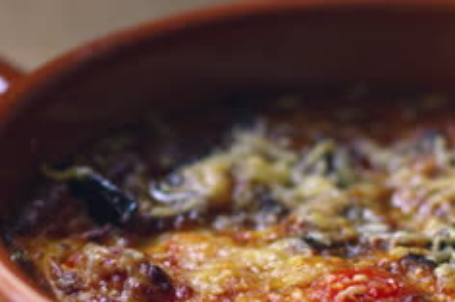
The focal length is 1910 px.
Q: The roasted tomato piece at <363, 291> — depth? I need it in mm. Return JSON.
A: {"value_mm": 373}
